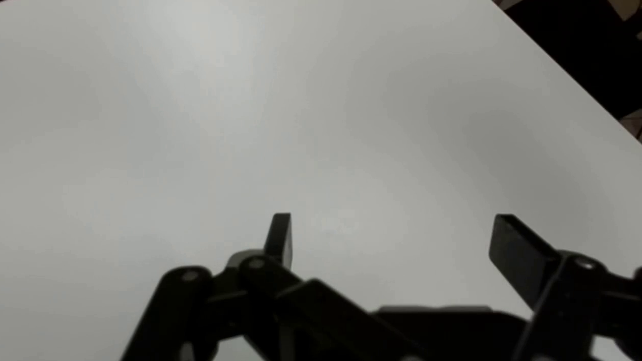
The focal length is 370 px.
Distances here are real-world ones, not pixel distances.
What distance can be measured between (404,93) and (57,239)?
36.2 cm

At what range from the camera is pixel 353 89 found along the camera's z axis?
0.41 meters

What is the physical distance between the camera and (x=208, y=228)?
0.34m

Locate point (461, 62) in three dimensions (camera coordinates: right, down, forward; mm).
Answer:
(168, -142, 447)

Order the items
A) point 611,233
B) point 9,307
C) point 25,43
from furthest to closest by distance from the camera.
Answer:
point 611,233
point 25,43
point 9,307

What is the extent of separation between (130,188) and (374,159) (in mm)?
233

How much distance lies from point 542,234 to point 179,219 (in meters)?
0.36

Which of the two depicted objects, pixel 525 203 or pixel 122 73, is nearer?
pixel 122 73

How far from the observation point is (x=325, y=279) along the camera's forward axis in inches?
13.30

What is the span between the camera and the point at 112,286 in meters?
0.31

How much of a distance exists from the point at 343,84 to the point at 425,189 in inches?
5.68

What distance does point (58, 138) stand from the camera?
1.114 feet

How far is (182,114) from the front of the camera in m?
0.37

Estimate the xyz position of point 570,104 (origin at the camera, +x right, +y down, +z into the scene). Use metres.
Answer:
(0.303, -0.092, 0.453)

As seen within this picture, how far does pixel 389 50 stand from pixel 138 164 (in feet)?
0.97

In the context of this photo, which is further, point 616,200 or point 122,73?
point 616,200

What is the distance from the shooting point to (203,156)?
35.6 centimetres

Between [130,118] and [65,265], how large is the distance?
0.463 ft

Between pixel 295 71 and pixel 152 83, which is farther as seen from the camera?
pixel 295 71

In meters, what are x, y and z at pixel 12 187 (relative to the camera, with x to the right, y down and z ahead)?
(-0.262, 0.006, 0.320)

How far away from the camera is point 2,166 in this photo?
1.065ft

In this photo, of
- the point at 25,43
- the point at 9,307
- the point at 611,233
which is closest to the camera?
the point at 9,307

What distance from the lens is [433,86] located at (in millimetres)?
428
